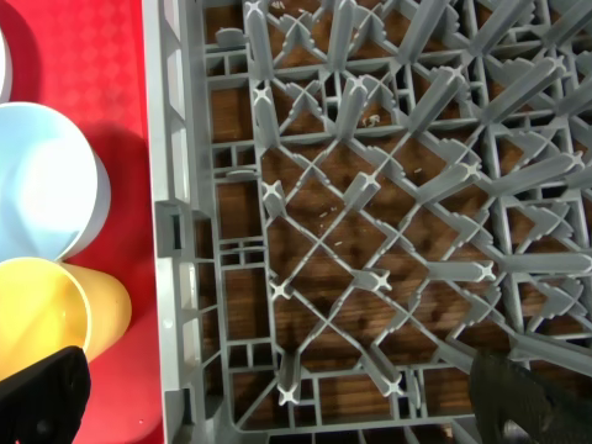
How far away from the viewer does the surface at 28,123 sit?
27.9cm
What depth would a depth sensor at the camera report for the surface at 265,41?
24.8cm
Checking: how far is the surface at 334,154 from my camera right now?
29.7cm
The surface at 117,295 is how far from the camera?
27.5cm
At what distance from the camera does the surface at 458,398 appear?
28.0cm
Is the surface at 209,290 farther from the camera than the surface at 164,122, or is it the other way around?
the surface at 209,290
